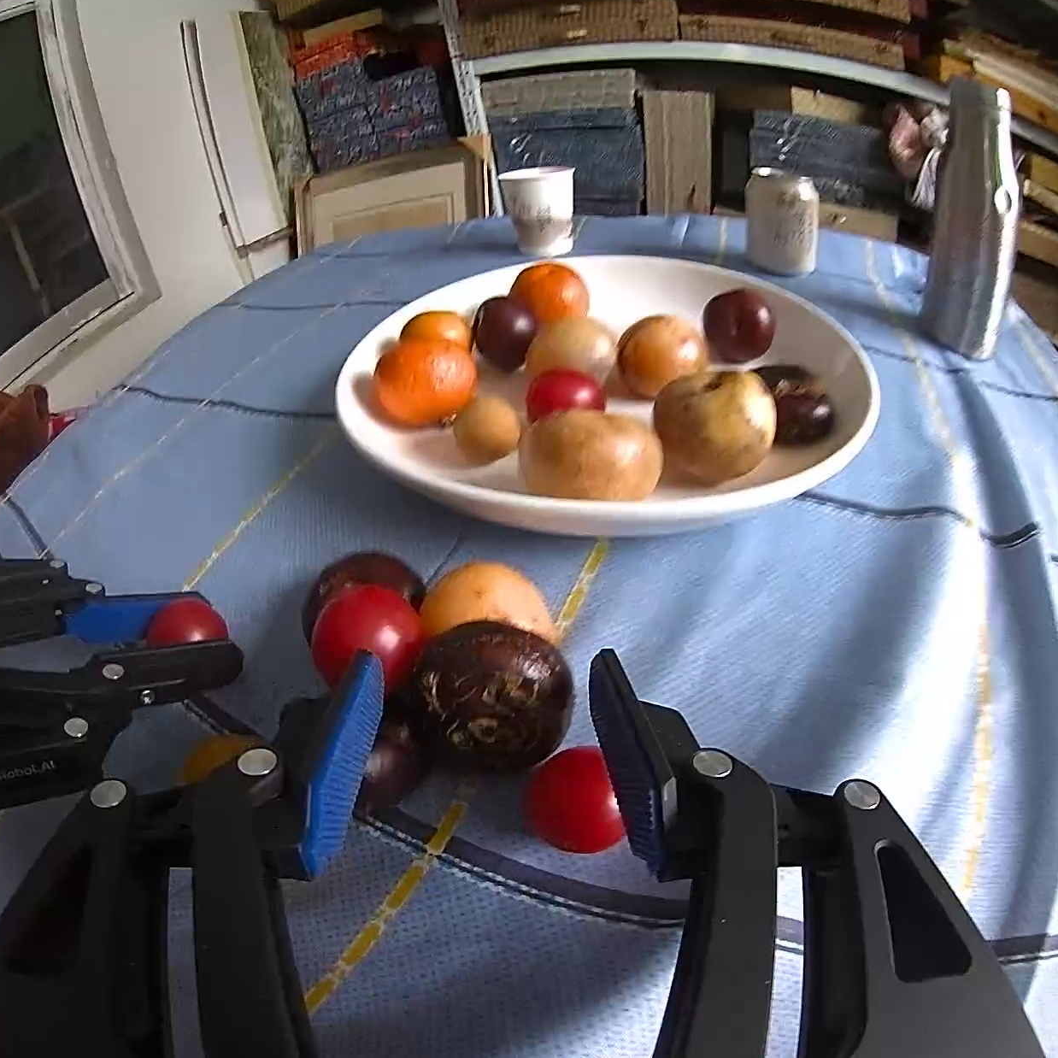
If a scanner read this picture from top to bottom, which of the tan round fruit seen at [482, 589] or the orange fruit seen at [425, 380] would get scanned last?
the tan round fruit

A caption banner slides in from one edge of the photo. From which edge, bottom or top, must it come to cover the orange fruit seen at [425, 380] before the tan round fruit seen at [482, 589]?
top

